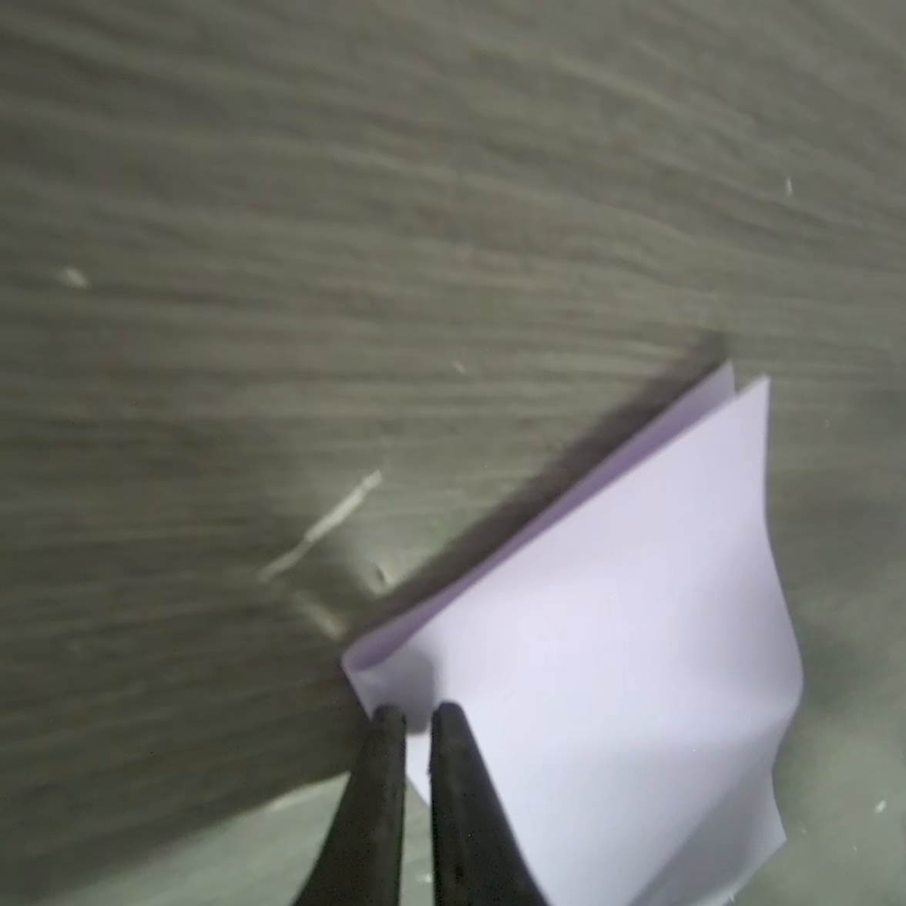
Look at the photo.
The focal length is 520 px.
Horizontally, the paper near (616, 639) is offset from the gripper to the right.
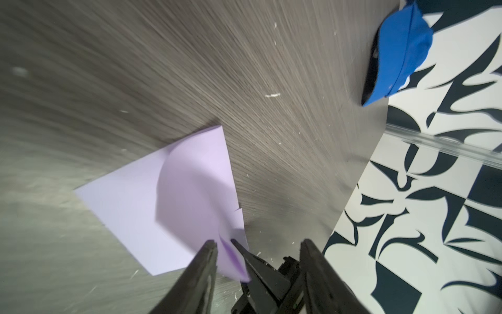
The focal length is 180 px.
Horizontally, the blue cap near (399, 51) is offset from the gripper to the right.
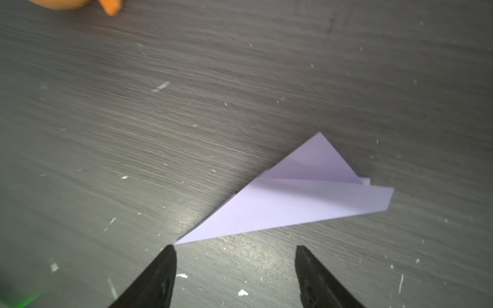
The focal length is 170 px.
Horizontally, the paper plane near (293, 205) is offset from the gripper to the right.
